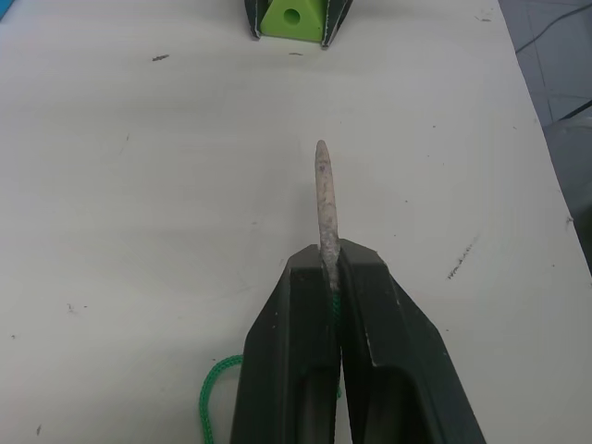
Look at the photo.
> Estimate how far from the lens the spot at pixel (x=284, y=219) is. [m]
Roughly 0.122 m.
> What is the distance between the spot at pixel (x=486, y=17) and the spot at pixel (x=388, y=114), measured point to point? [m]
Best guess: 0.085 m.
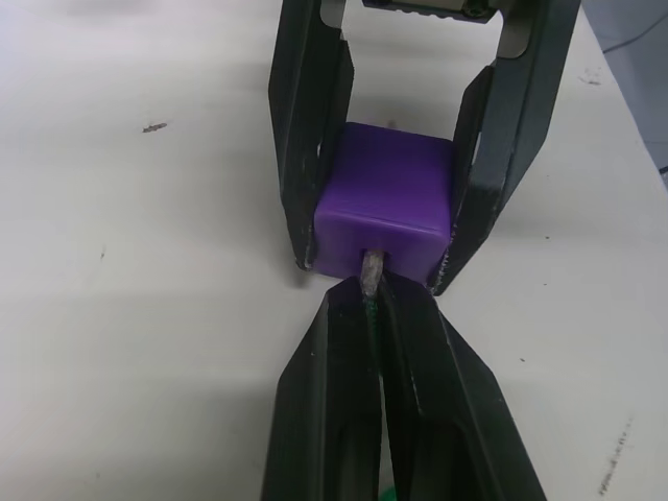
> Estimate how far from the lens the spot at pixel (x=551, y=268) is. [m]
Roughly 0.110 m.
> What is the distance between the spot at pixel (x=361, y=147) and the spot at pixel (x=606, y=146), measured point to point? [m]
Best guess: 0.094 m.
